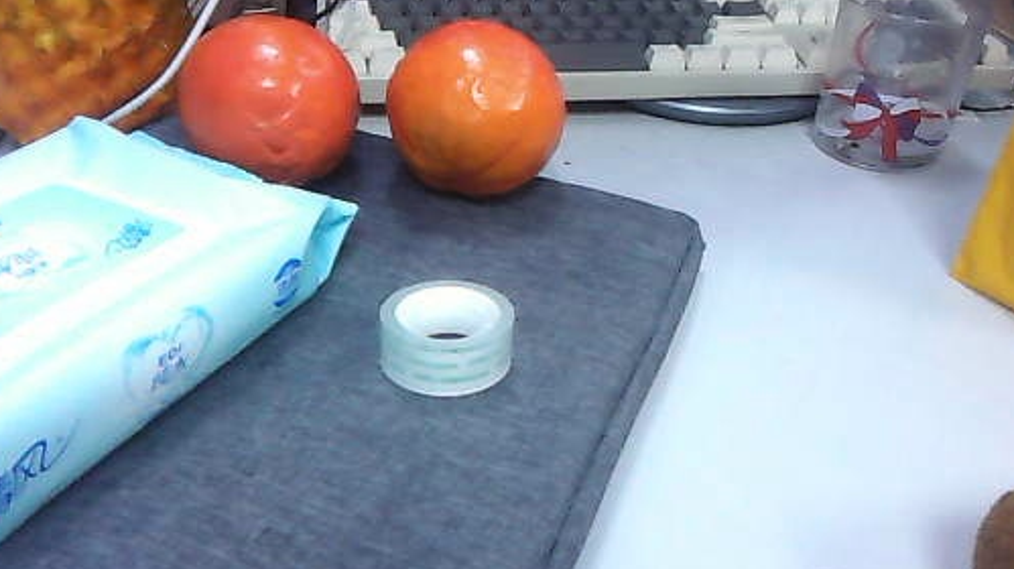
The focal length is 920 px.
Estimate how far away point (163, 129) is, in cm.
43.7
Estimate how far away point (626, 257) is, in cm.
38.6
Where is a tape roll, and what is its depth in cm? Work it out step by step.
Pixel: (444, 330)
Edges: (381, 338), (511, 338)
Span in the image = 511 - 381 = 130 px
Real span ≈ 4.4 cm
Depth = focal length * real span / span in the image = 920 * 4.4 / 130 = 31.1 cm
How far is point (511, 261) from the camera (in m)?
0.378
